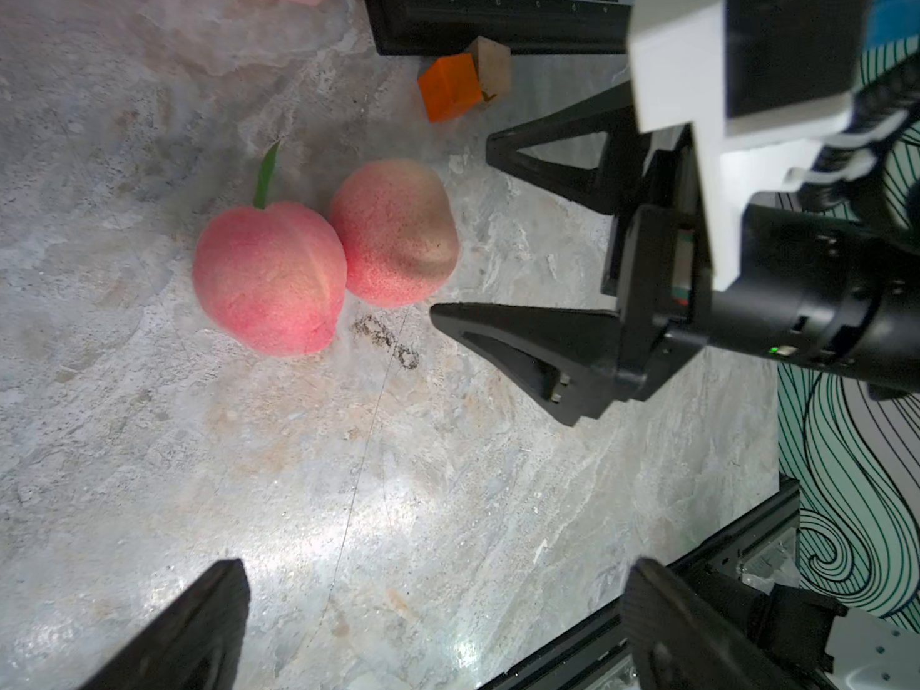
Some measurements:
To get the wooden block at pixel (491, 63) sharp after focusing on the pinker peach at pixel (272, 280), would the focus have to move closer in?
no

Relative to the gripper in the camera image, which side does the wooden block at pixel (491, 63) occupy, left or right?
right

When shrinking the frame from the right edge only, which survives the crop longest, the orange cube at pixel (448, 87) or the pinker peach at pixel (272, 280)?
the pinker peach

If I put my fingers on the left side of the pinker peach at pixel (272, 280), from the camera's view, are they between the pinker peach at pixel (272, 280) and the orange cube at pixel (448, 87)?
no

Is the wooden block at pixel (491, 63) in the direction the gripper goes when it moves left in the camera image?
no

